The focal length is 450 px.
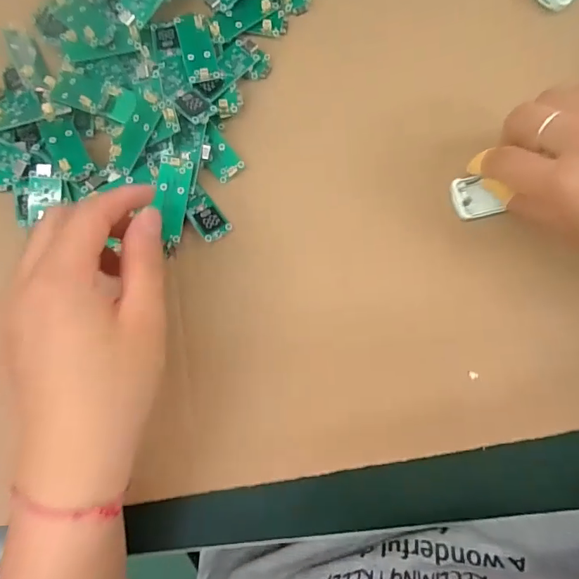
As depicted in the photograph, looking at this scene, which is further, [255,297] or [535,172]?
[255,297]

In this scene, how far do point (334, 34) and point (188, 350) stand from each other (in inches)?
8.62

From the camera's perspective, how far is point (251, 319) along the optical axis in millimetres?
265

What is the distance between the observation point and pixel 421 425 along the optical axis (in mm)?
257

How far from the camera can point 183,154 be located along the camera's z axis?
262 mm

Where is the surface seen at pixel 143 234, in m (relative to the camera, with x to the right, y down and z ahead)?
(-0.067, -0.025, 0.207)

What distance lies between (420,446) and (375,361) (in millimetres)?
52

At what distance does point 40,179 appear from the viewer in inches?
10.43

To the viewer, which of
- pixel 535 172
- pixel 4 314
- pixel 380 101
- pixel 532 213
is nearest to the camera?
pixel 4 314

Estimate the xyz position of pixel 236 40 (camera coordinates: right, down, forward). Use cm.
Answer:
(-3.4, -15.7, 27.6)

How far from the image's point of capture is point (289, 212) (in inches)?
10.64

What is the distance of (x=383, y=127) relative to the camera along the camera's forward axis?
10.69 inches

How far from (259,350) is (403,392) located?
0.285ft

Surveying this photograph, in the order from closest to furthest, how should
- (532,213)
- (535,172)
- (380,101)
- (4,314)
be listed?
(4,314) → (535,172) → (532,213) → (380,101)

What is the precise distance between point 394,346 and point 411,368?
0.052 ft

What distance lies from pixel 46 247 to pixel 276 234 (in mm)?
127

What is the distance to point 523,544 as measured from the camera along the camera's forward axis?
0.281 m

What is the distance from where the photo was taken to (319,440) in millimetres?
257

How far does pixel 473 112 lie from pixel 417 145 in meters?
0.039

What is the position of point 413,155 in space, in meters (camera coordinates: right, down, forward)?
(0.076, -0.082, 0.270)

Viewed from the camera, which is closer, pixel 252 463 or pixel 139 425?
pixel 139 425

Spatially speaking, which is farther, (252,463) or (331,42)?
(331,42)

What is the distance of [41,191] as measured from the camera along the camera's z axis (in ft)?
0.876
